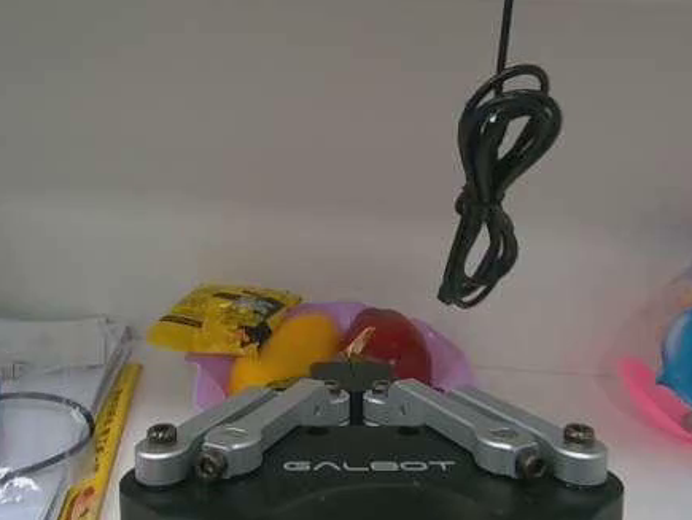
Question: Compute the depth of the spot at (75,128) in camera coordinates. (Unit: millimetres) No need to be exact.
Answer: Around 535 mm.

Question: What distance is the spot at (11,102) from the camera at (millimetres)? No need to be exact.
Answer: Around 528 mm.

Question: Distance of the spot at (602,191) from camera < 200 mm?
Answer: No.

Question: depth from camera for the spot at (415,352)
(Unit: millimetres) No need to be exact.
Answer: Around 476 mm.

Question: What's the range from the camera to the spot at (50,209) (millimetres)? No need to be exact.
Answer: Around 560 mm.

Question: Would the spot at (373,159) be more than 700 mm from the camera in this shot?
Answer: No.

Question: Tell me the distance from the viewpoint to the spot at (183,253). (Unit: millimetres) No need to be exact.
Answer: Around 570 mm.

